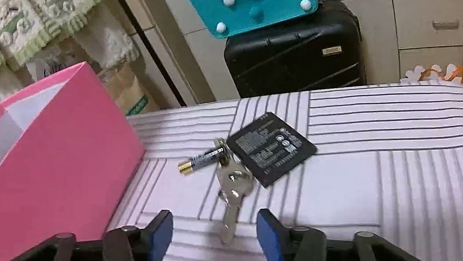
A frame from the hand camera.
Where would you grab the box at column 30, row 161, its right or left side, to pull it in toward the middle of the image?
Right.
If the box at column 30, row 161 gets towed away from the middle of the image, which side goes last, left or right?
Right.
